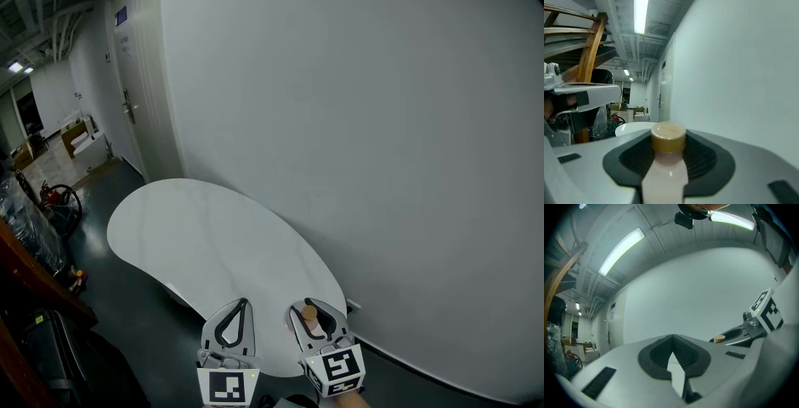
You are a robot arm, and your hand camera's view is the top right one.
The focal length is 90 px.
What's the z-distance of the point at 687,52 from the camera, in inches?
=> 28.6 inches.
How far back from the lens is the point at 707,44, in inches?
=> 18.6 inches.
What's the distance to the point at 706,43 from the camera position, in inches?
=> 18.8 inches.
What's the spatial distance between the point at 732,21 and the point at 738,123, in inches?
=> 18.4 inches.
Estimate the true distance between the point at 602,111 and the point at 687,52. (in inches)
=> 60.4 inches.
